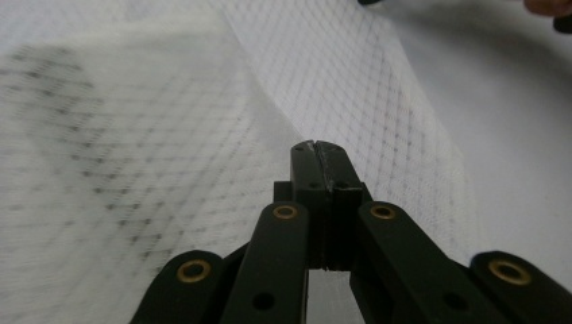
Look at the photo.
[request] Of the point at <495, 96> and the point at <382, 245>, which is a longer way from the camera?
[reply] the point at <495, 96>
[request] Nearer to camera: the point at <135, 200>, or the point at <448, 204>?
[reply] the point at <135, 200>
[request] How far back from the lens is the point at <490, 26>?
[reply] around 205 mm
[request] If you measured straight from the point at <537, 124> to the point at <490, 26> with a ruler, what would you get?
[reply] around 78 mm
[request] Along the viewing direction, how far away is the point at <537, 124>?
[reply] around 180 mm
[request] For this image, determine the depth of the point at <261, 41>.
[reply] around 160 mm
